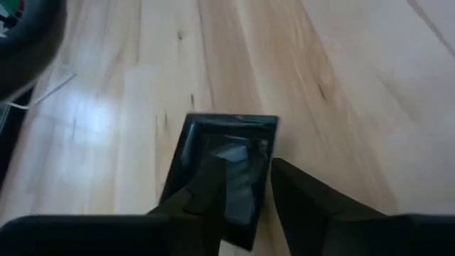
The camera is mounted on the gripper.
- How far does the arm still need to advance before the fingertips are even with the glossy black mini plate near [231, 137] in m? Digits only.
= 0.020
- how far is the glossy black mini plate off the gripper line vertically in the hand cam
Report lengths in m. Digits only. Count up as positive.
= 0.009
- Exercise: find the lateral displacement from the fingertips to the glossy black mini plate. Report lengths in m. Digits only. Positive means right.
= -0.009
